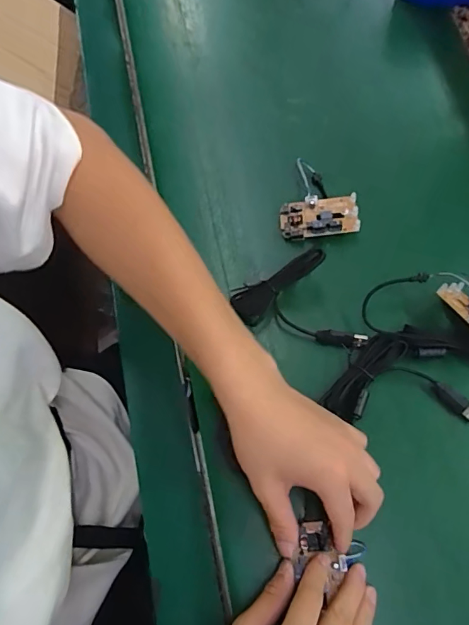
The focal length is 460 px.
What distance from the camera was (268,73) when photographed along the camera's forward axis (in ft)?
2.076

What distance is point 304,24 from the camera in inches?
26.05

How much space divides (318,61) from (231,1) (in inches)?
6.02

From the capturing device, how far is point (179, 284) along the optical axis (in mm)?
346

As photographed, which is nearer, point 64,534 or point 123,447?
point 64,534

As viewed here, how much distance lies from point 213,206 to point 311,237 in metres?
0.114

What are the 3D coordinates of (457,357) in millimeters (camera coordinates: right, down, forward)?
(213, 46, 417)

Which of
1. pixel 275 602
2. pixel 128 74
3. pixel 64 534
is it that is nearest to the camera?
pixel 275 602

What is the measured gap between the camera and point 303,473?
306 millimetres

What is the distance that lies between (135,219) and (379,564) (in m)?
0.337

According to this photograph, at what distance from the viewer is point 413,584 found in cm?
34.0

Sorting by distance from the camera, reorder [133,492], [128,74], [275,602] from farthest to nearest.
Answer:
[128,74], [133,492], [275,602]

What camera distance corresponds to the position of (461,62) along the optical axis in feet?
1.991

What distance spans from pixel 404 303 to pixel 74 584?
438mm

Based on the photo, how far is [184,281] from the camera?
0.345 metres

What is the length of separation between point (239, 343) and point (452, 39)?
0.536 meters

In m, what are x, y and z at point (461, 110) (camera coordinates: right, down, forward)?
(0.276, -0.235, 0.575)

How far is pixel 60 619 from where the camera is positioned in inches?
16.90

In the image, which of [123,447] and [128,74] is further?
[128,74]

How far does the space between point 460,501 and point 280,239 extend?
0.308 m

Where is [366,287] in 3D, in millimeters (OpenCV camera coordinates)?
(137, -20, 466)

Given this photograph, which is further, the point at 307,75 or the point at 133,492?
the point at 307,75

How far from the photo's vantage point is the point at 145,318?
1.504ft
